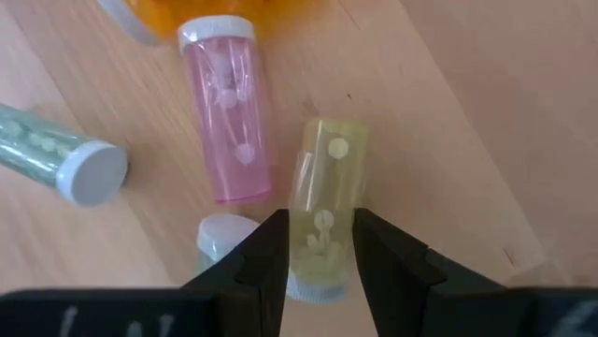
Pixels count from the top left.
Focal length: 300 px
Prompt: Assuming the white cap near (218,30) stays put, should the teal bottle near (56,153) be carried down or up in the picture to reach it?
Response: up

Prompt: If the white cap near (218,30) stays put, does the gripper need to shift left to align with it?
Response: yes

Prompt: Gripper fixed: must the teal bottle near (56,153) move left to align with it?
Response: no

